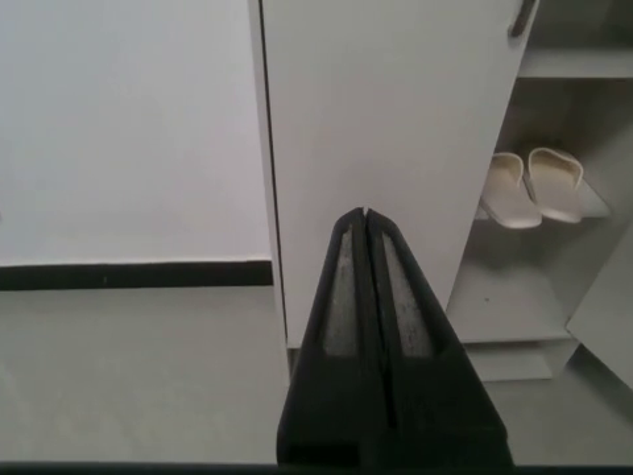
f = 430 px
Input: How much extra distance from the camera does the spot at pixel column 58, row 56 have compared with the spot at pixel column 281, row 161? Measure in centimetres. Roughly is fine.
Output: 18cm
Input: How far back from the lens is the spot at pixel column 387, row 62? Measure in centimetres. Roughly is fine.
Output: 36cm
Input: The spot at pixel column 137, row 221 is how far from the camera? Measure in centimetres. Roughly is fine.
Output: 77cm
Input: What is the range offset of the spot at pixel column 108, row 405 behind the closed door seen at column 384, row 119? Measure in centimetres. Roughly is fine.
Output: 30cm
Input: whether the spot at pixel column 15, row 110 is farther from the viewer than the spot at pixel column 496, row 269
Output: No
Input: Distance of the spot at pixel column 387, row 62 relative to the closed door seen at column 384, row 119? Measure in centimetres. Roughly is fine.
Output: 5cm
